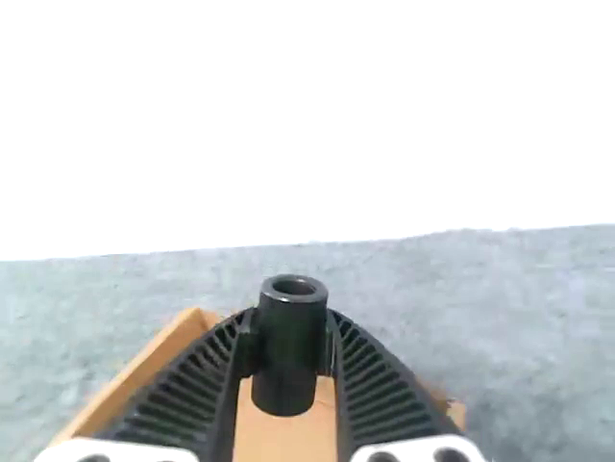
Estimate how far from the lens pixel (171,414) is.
8.0 cm from the camera.

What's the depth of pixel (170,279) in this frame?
It's roughly 31.9 cm from the lens.

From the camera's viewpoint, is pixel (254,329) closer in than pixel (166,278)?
Yes

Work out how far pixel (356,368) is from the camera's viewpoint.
9.6 cm from the camera.

